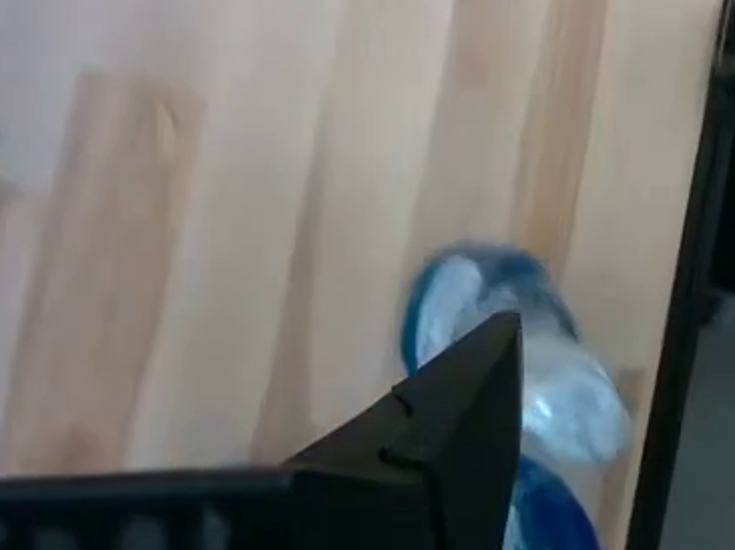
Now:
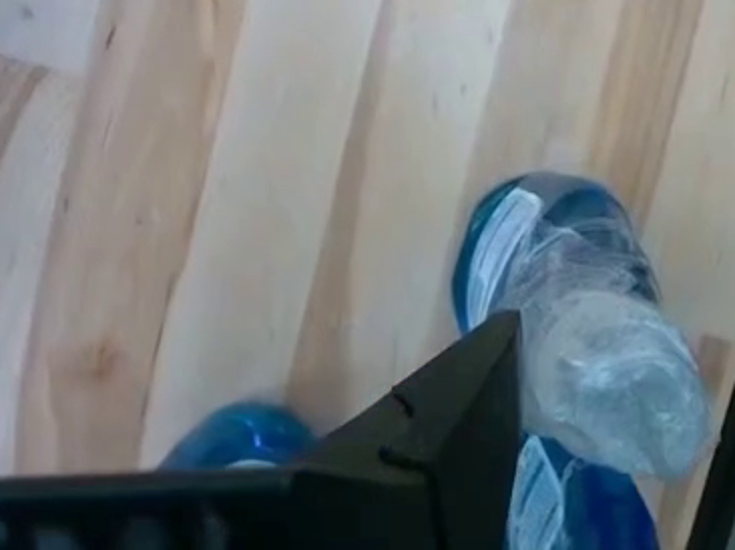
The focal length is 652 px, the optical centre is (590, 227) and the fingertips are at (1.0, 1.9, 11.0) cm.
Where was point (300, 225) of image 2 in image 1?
[260, 308]
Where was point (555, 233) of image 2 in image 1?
[493, 292]
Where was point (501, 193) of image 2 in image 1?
[439, 264]
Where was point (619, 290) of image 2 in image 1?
[551, 335]
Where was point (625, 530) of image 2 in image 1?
[571, 536]
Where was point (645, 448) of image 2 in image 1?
[585, 450]
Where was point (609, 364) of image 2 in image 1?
[549, 392]
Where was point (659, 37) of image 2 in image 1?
[562, 121]
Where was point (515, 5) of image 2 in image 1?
[439, 103]
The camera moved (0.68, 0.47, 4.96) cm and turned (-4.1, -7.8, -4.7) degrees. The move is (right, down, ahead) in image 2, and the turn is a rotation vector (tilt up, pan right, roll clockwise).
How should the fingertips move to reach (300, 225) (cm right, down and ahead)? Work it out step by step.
In image 1: (260, 308)
Lens distortion: small
Without the rotation = (260, 308) rotated by (4.1, 7.8, 4.7) degrees = (363, 236)
Shift in x = 363 - 300 = 63 px
Pixels from centre = 363 - 590 = -227 px
Depth = (focal length * move right - pixels from centre * move ahead) / shift = (652 * 0.68 - (-227) * 4.96) / 63 = (443.36 - (-1125.92)) / 63 = 1569.28 / 63 = 24.9 cm
Right of the camera = (x - centre x) * depth / focal length = (300 - 590) * 24.9 / 652 = -11.1 cm
Down from the camera = (y - centre y) * depth / focal length = (225 - 227) * 24.9 / 652 = -0.1 cm
Offset = (right, down, depth) - fingertips = (-11.1, -0.1, 24.9) - (1.0, 1.9, 11.0) = (-12.1, -2.0, 13.9) cm
Between the fingers? no
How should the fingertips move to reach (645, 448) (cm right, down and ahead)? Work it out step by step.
In image 1: (585, 450)
Lens distortion: small
Without the rotation = (585, 450) rotated by (4.1, 7.8, 4.7) degrees = (657, 403)
Shift in y = 403 - 448 = -45 px
Pixels from centre = 403 - 227 = 176 px
Depth = (focal length * move down - pixels from centre * move ahead) / shift = (652 * 0.47 - 176 * 4.96) / (-45) = (306.44 - 872.96) / (-45) = -566.52 / (-45) = 12.6 cm
Right of the camera = (x - centre x) * depth / focal length = (645 - 590) * 12.6 / 652 = 1.1 cm
Down from the camera = (y - centre y) * depth / focal length = (448 - 227) * 12.6 / 652 = 4.3 cm
Offset = (right, down, depth) - fingertips = (1.1, 4.3, 12.6) - (1.0, 1.9, 11.0) = (0.1, 2.4, 1.6) cm
Between the fingers? no
